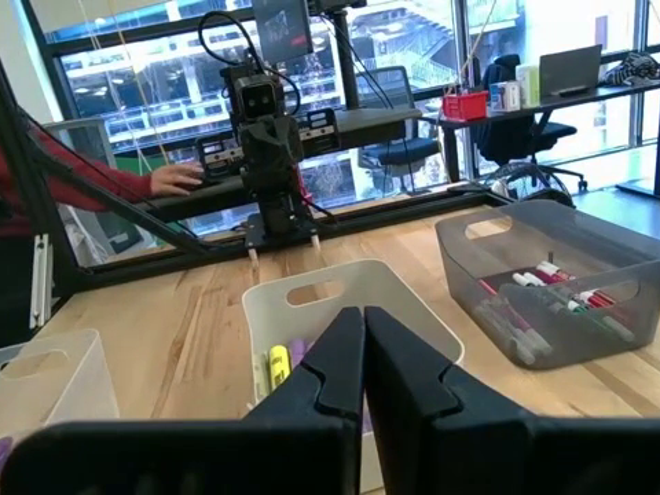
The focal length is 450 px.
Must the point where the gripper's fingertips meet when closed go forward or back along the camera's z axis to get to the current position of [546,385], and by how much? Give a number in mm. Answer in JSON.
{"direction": "forward", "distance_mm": 241}

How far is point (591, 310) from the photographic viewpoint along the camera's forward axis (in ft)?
1.14

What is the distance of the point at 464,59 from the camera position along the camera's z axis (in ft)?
10.80

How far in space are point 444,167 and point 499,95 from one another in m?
0.66

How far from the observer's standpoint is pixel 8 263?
29.74 inches

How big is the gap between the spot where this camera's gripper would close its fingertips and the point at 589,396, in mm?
303

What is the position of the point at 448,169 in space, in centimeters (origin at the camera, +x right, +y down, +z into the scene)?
(79.3, -51.8, 299.3)

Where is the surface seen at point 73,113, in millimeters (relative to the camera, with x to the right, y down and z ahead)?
(-1824, -953, 3117)

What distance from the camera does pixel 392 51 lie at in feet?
10.64

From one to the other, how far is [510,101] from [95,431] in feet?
9.22

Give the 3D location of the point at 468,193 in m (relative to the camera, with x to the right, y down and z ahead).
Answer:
(0.258, -0.101, 0.839)

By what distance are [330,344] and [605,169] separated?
415.2 centimetres

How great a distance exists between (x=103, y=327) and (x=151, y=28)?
308.6 centimetres

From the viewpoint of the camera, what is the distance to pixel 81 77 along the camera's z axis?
3063 millimetres

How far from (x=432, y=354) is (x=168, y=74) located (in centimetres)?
351.8

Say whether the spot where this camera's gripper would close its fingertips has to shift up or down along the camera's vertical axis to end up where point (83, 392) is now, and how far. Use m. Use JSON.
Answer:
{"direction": "down", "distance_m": 0.093}

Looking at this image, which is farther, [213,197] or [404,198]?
[404,198]

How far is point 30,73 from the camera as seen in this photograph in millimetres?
2784

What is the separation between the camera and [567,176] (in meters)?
3.48

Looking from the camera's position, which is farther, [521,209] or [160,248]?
[160,248]

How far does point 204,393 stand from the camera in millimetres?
416

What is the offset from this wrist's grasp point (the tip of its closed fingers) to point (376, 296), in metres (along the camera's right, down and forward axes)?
(0.036, 0.028, 0.325)

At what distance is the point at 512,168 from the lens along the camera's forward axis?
3.16 metres

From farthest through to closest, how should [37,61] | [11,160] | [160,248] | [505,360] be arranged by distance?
[37,61] → [160,248] → [11,160] → [505,360]

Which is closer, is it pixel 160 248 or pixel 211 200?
pixel 211 200

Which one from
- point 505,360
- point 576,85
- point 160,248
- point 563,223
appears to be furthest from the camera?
point 576,85

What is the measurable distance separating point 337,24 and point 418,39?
2.05 m
